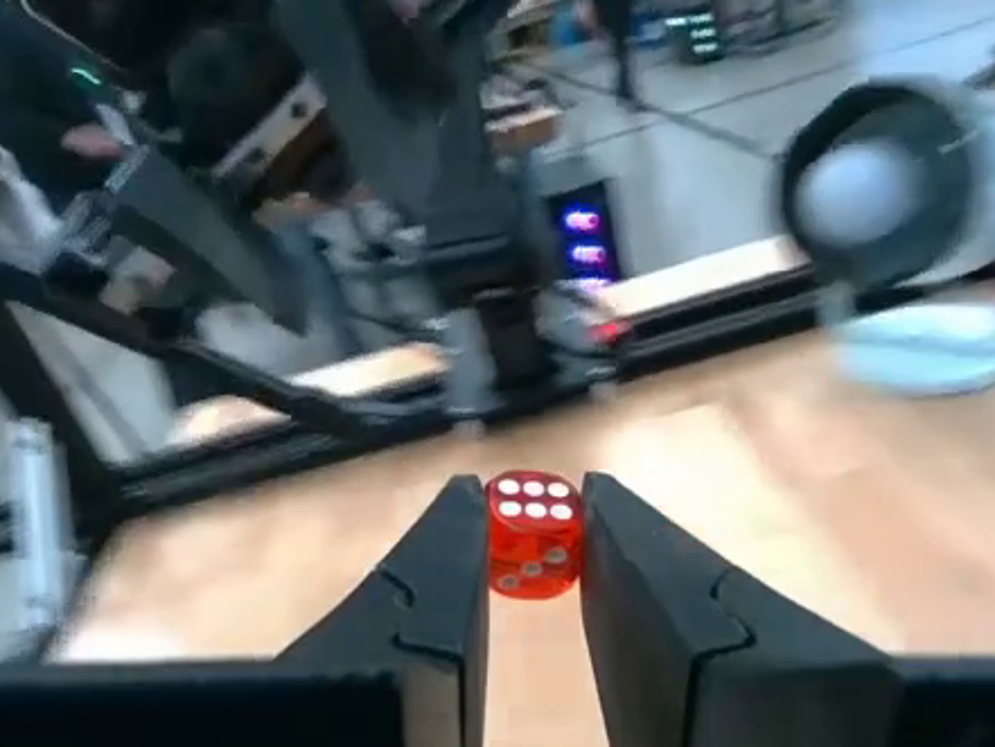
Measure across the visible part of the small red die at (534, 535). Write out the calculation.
Actual size ≈ 1.7 cm
Edge pixels: (534, 470), (534, 599)
Apparent size = 599 - 470 = 129 px
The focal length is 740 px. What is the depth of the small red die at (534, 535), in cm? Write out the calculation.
Depth = focal length · actual size / apparent size = 740 · 1.7 / 129 = 9.8 cm
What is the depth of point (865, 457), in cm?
41.8
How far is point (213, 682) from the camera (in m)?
0.035
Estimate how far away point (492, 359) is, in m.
0.562
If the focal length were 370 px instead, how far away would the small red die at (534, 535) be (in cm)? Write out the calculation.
Depth = focal length · actual size / apparent size = 370 · 1.7 / 129 = 4.9 cm
